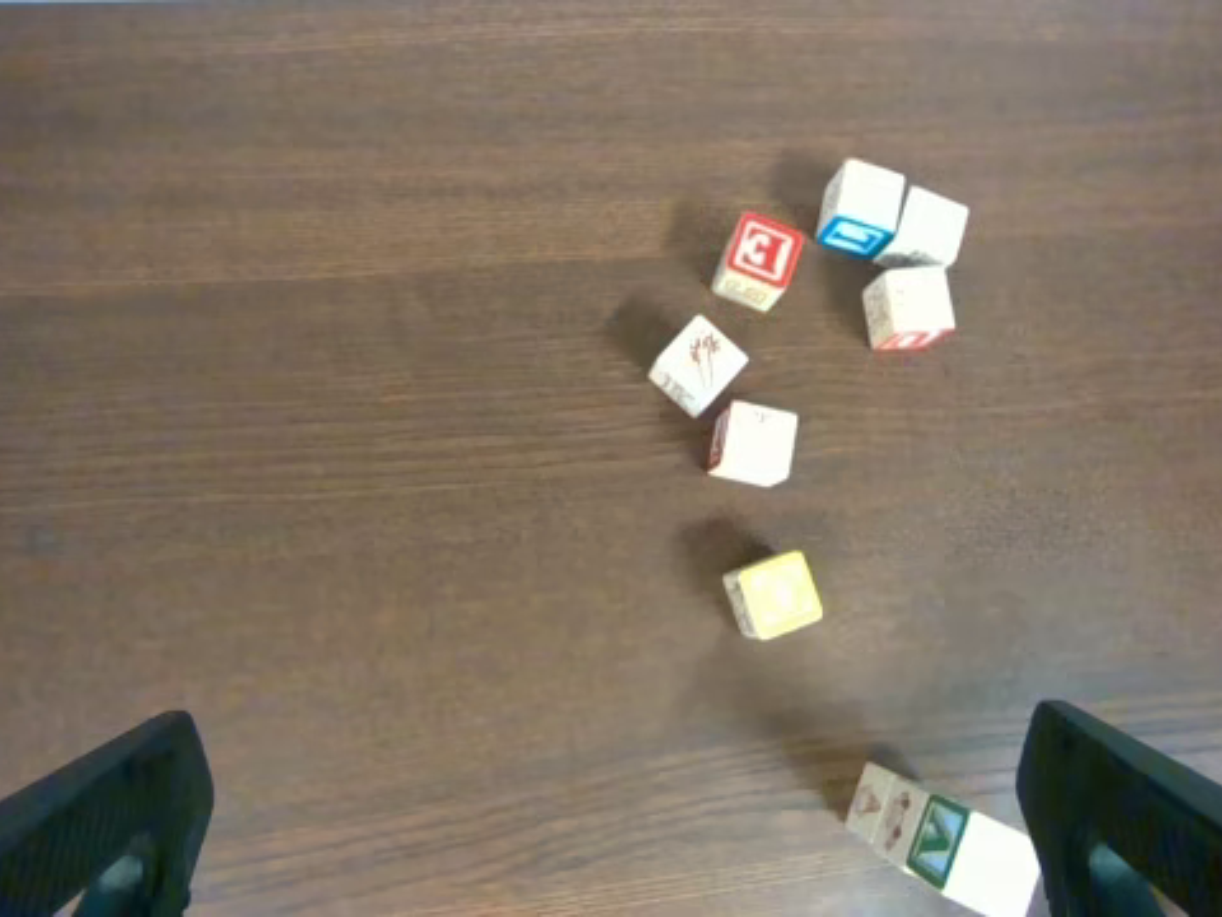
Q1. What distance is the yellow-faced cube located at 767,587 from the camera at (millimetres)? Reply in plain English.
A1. It's about 356mm away.

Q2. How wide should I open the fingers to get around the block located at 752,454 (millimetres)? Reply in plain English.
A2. I'd say 36mm.

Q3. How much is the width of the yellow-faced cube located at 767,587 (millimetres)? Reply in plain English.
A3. About 36mm.

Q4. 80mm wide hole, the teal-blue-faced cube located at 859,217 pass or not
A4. Yes

